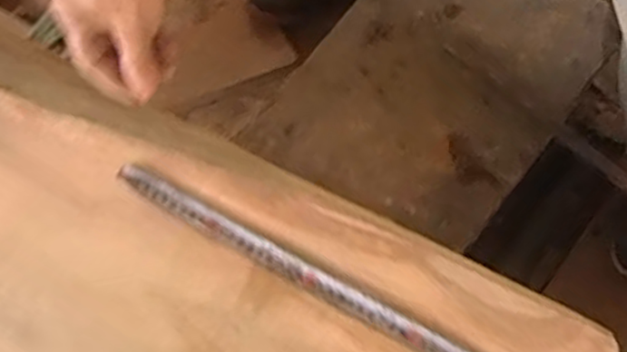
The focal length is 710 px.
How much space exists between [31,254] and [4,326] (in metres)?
0.06

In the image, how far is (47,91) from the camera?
0.70m

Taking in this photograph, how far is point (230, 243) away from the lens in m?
0.63

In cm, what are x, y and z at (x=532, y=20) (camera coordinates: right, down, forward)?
(28.9, -20.5, 89.9)

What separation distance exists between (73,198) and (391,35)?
45.5cm

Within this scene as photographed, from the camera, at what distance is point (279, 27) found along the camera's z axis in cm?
120.6

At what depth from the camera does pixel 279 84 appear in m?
1.19

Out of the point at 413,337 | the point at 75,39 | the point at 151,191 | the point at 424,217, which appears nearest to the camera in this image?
the point at 75,39

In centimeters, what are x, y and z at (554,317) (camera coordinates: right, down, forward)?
(20.1, 11.7, 57.7)

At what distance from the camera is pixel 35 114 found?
68.3cm

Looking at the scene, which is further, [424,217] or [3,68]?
[424,217]

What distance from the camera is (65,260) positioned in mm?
647

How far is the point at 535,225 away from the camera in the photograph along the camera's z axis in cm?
104.9

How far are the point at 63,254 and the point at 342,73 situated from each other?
419 millimetres

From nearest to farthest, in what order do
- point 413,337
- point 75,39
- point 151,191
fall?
point 75,39, point 413,337, point 151,191

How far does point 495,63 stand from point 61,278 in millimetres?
566

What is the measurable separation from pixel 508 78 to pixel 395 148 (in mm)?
173

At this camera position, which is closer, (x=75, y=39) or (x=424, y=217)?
(x=75, y=39)

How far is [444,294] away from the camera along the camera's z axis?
0.60m

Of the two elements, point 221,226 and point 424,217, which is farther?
point 424,217

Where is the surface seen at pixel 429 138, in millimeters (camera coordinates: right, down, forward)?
(148, -48, 878)

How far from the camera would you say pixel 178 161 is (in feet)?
2.15

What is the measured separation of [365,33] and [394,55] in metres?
0.05
